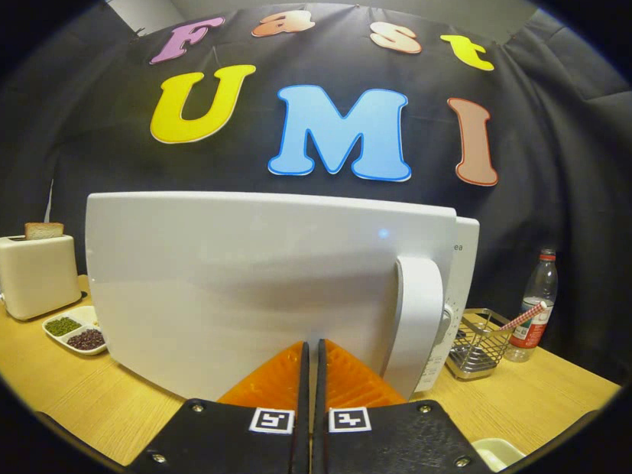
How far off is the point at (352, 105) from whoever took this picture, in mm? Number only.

548

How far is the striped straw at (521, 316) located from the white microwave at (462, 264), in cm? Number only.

15.4

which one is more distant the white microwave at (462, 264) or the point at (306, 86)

point at (306, 86)

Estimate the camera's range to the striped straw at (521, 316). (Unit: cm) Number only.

21.9

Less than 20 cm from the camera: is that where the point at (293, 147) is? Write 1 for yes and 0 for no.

0

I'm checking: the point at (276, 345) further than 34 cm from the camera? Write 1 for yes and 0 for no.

0

